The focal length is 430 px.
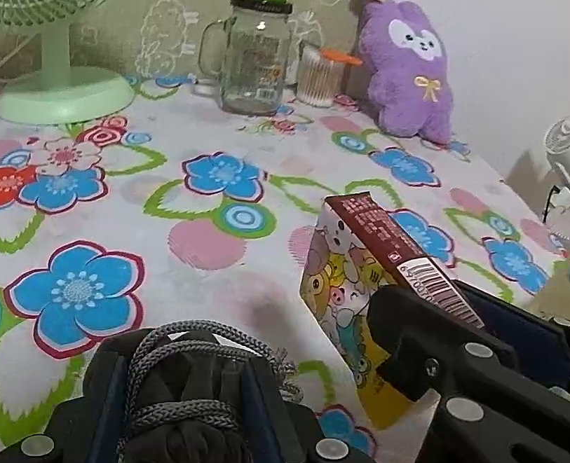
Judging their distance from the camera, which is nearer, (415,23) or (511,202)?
(511,202)

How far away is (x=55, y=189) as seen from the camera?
303mm

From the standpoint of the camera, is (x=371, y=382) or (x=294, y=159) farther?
(x=294, y=159)

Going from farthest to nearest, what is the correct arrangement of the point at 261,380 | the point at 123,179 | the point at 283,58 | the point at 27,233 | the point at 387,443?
the point at 283,58, the point at 123,179, the point at 27,233, the point at 387,443, the point at 261,380

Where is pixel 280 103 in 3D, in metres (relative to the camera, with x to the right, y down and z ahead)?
(-0.001, -0.154, 0.507)

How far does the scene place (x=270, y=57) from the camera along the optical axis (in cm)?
46.0

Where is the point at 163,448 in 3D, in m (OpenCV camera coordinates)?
(-0.027, 0.052, 0.090)

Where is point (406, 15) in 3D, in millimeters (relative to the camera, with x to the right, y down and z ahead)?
(193, -312, 562)

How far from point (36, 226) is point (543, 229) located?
51.5cm

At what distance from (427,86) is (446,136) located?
76 mm

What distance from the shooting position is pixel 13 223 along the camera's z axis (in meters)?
0.26

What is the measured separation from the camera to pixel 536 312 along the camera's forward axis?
8.83 inches

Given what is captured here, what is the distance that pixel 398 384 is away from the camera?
0.12 m

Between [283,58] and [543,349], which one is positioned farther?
[283,58]

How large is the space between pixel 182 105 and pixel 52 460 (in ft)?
1.56

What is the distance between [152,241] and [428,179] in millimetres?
312

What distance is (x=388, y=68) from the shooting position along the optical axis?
1.772ft

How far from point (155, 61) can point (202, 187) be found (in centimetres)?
31.9

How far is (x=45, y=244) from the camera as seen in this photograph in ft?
0.83

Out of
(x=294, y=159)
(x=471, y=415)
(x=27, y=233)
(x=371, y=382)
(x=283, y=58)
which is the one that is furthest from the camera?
(x=283, y=58)

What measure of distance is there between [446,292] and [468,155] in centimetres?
50.6

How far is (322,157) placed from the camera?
17.29 inches

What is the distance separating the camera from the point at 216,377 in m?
0.11
